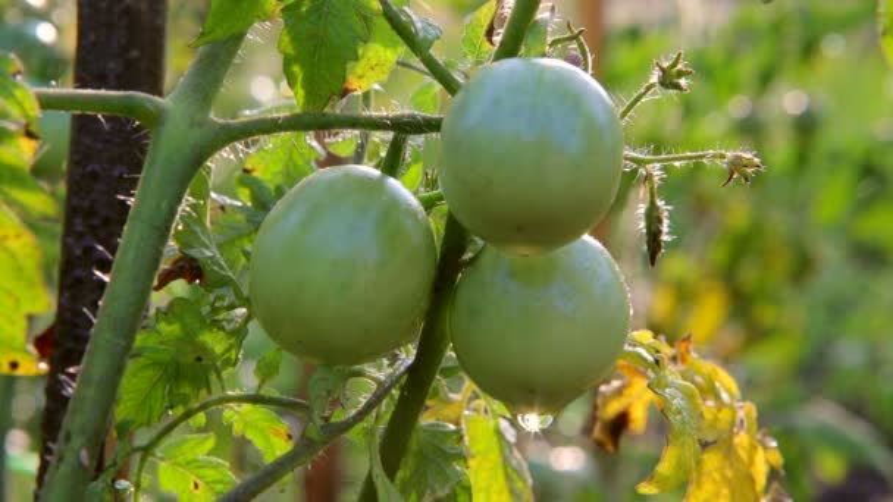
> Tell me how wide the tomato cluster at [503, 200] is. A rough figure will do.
Roughly 12 centimeters.
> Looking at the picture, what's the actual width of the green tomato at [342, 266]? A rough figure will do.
Roughly 6 centimeters.
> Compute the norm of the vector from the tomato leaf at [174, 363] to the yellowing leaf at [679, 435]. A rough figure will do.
Roughly 17 centimeters.
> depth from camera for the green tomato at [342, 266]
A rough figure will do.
Roughly 64 centimeters.
